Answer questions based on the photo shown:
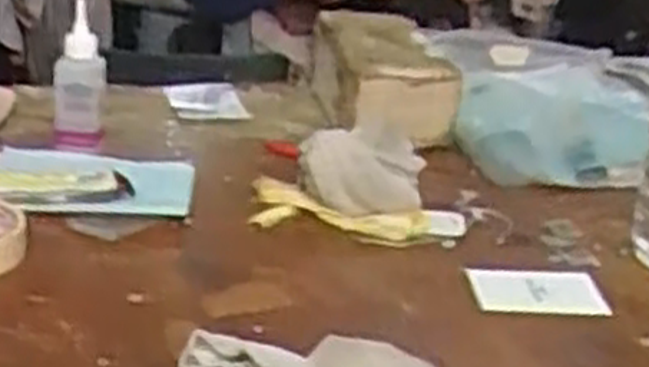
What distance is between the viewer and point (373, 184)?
0.885m

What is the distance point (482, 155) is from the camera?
1.011 m

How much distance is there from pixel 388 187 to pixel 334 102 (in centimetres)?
20.0

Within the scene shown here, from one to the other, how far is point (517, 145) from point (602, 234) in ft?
0.453

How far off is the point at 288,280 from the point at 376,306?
2.85 inches

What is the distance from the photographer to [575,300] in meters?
0.795

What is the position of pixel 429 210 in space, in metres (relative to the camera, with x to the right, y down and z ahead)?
(0.083, 0.021, 0.903)

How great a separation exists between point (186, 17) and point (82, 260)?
5.094ft

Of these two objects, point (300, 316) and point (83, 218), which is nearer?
point (300, 316)

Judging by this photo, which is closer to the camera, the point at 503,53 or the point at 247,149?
the point at 247,149

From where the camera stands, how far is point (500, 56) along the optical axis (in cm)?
122.0

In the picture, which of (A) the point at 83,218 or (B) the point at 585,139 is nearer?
(A) the point at 83,218

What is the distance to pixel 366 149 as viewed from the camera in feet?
2.862

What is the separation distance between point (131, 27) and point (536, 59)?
142.4 cm

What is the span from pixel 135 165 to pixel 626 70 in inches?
23.13

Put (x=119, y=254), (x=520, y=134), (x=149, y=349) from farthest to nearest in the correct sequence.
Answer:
(x=520, y=134), (x=119, y=254), (x=149, y=349)

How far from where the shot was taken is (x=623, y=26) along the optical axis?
9.003 feet

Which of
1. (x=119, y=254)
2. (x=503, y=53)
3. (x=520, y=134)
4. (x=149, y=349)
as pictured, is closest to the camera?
(x=149, y=349)

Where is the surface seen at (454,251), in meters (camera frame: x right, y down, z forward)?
(0.098, 0.051, 0.858)

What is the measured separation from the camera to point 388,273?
2.696 feet

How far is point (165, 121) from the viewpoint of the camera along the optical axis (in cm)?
107.9

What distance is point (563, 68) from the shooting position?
1254 mm

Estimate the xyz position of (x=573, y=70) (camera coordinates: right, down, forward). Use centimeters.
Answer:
(27.3, -12.3, 125.6)
